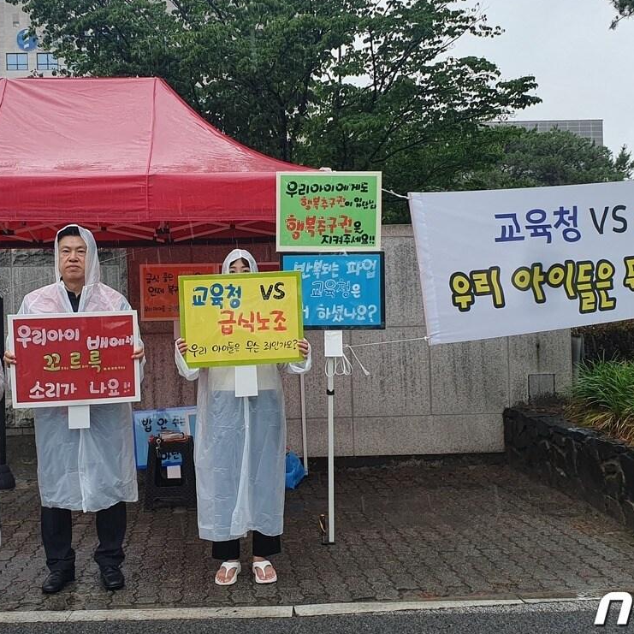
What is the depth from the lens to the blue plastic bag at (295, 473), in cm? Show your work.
Edges: (290, 450), (289, 490)
Real span parallel to the image plane ~ 34.3 cm
Span in the image = sqrt((290 - 289)**2 + (490 - 450)**2) = 40 px
Focal length ~ 760 px
Depth = focal length * real span / span in the image = 760 * 34.3 / 40 = 651.7 cm
